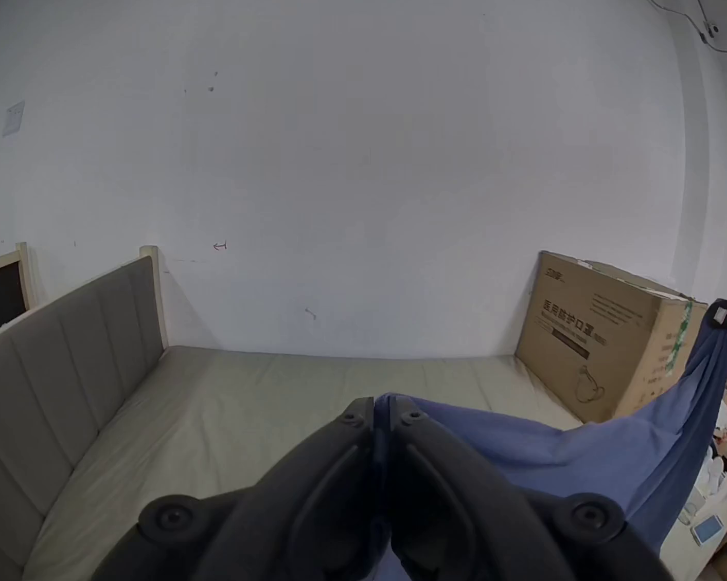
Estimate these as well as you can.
Question: How far from the camera would you say the spot at pixel (262, 257) is? In cm, please. Just the number.
Answer: 96.0

Question: Does the spot at pixel (172, 176) appear deeper in the image than the spot at pixel (168, 438)? Reply YES or NO.
Answer: YES

Question: For this image, determine the depth of the spot at pixel (512, 82). In cm, please. Just the number.
Answer: 84.0

Question: What's the z-distance of the spot at pixel (323, 362) from the camera? In cm, please. Just the number.
Answer: 104.5

